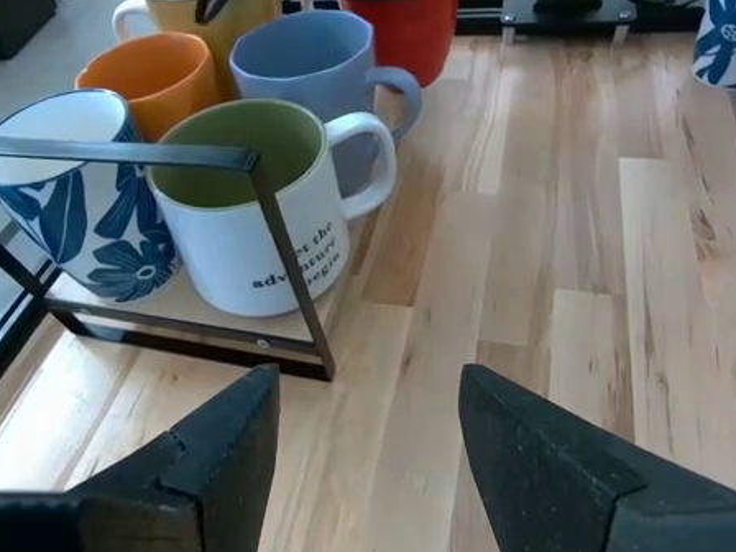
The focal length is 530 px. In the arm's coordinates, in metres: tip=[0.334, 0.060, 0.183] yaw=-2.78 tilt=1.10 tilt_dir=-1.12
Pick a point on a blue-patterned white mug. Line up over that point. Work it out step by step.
Blue-patterned white mug: pixel (82, 207)
Where the gripper would land: below the picture
Offset right in the picture ≈ -0.146 m
Offset up in the picture ≈ 0.156 m
Picture right, in the arm's axes = (cos(yaw), sin(yaw)) = (cos(-2.78), sin(-2.78)) = (-0.935, -0.354)
Picture up, in the arm's axes = (-sin(yaw), cos(yaw)) = (0.354, -0.935)
Move = offset right * picture right + offset up * picture up = -0.146 * (-0.935, -0.354) + 0.156 * (0.354, -0.935) = (0.192, -0.094) m
Goal = tip + move = (0.334, 0.060) + (0.192, -0.094) = (0.526, -0.034) m
Distance to move = sqrt(0.192^2 + (-0.094)^2) = 0.214 m
Lined up before the move (within 0.02 m)? 0.214 >= 0.02, so no
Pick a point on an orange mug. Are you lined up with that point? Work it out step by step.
Orange mug: pixel (158, 69)
Where the gripper would land: below the picture
Offset right in the picture ≈ -0.137 m
Offset up in the picture ≈ 0.299 m
Picture right, in the arm's axes = (cos(yaw), sin(yaw)) = (cos(-2.78), sin(-2.78)) = (-0.935, -0.354)
Picture up, in the arm's axes = (-sin(yaw), cos(yaw)) = (0.354, -0.935)
Move = offset right * picture right + offset up * picture up = -0.137 * (-0.935, -0.354) + 0.299 * (0.354, -0.935) = (0.234, -0.231) m
Goal = tip + move = (0.334, 0.060) + (0.234, -0.231) = (0.568, -0.171) m
Distance to move = sqrt(0.234^2 + (-0.231)^2) = 0.329 m
Lined up (within 0.02 m)? 0.329 >= 0.02, so no
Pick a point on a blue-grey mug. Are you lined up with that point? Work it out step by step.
Blue-grey mug: pixel (301, 59)
Where the gripper would land: below the picture
Offset right in the picture ≈ -0.039 m
Offset up in the picture ≈ 0.297 m
Picture right, in the arm's axes = (cos(yaw), sin(yaw)) = (cos(-2.78), sin(-2.78)) = (-0.935, -0.354)
Picture up, in the arm's axes = (-sin(yaw), cos(yaw)) = (0.354, -0.935)
Move = offset right * picture right + offset up * picture up = -0.039 * (-0.935, -0.354) + 0.297 * (0.354, -0.935) = (0.142, -0.264) m
Goal = tip + move = (0.334, 0.060) + (0.142, -0.264) = (0.476, -0.204) m
Distance to move = sqrt(0.142^2 + (-0.264)^2) = 0.300 m
Lined up (within 0.02 m)? 0.300 >= 0.02, so no
